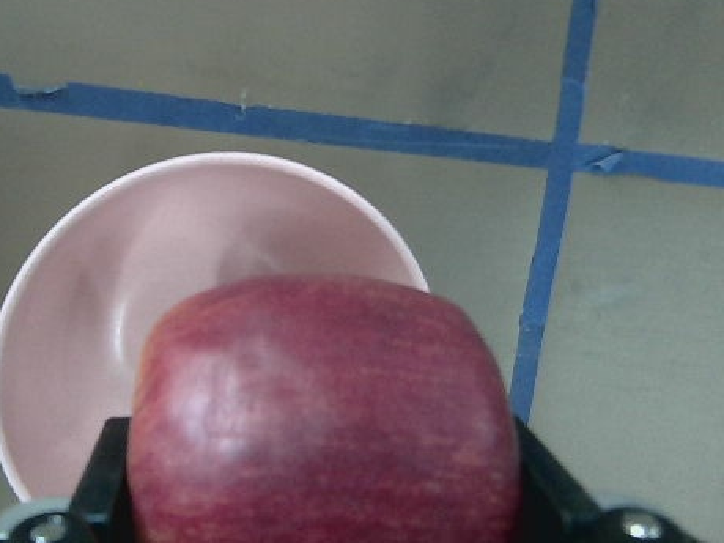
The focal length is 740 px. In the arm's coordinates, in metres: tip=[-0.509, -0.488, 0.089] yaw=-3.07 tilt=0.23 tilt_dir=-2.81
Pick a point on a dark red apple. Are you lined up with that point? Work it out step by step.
Dark red apple: pixel (325, 455)
Going straight down, the gripper lands at: (311, 454)
Gap right in the picture ≈ -0.010 m
Gap up in the picture ≈ 0.018 m
Picture right, in the arm's axes = (cos(yaw), sin(yaw)) = (cos(-3.07), sin(-3.07)) = (-0.997, -0.072)
Picture up, in the arm's axes = (-sin(yaw), cos(yaw)) = (0.072, -0.997)
Move = gap right × picture right + gap up × picture up = -0.010 × (-0.997, -0.072) + 0.018 × (0.072, -0.997) = (0.011, -0.017) m
New position = tip + move = (-0.509, -0.488) + (0.011, -0.017) = (-0.498, -0.505) m
Distance to move = √(0.011² + (-0.017)²) = 0.02025 m
Lined up (within 0.02 m)? 0.02025 ≥ 0.02, so no
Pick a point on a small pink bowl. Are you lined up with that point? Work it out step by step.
Small pink bowl: pixel (188, 224)
Going straight down, the gripper lands at: (311, 454)
Gap right in the picture ≈ -0.016 m
Gap up in the picture ≈ 0.044 m
Picture right, in the arm's axes = (cos(yaw), sin(yaw)) = (cos(-3.07), sin(-3.07)) = (-0.997, -0.072)
Picture up, in the arm's axes = (-sin(yaw), cos(yaw)) = (0.072, -0.997)
Move = gap right × picture right + gap up × picture up = -0.016 × (-0.997, -0.072) + 0.044 × (0.072, -0.997) = (0.019, -0.043) m
New position = tip + move = (-0.509, -0.488) + (0.019, -0.043) = (-0.490, -0.531) m
Distance to move = √(0.019² + (-0.043)²) = 0.047 m
Lined up (within 0.02 m)? 0.047 ≥ 0.02, so no
